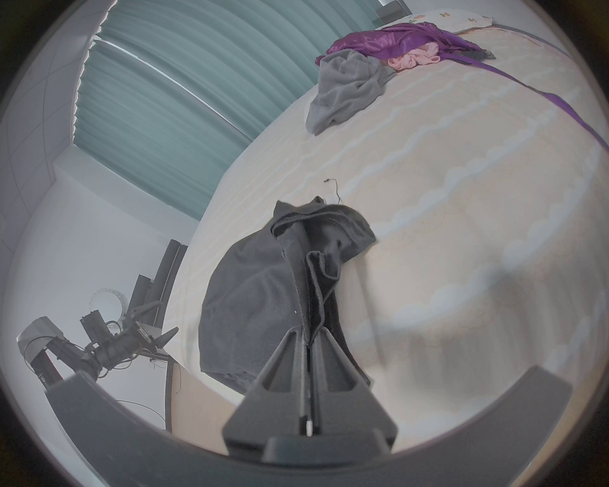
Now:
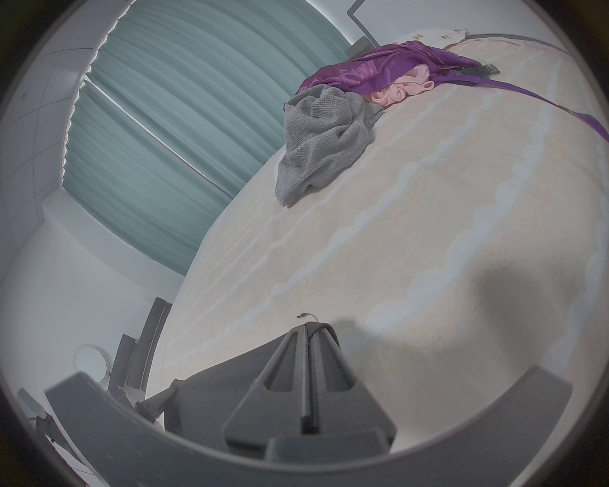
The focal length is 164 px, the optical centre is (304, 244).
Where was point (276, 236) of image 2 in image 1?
[306, 152]
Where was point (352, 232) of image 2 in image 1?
[359, 140]
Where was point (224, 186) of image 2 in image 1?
[245, 130]
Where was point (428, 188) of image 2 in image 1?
[404, 118]
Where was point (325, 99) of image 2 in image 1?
[350, 61]
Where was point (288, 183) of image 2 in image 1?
[318, 116]
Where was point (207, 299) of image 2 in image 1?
[240, 209]
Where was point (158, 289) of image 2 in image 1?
[172, 232]
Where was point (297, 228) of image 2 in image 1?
[324, 145]
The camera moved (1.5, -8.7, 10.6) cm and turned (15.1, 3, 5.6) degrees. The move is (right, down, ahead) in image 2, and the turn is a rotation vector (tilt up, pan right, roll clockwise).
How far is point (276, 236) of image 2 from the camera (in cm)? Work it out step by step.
Match in image 1: (306, 152)
Lens distortion: too large to triangulate
Depth ≈ 24.1 cm
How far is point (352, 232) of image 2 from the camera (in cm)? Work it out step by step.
Match in image 1: (359, 140)
Lens distortion: too large to triangulate
Depth ≈ 13.8 cm
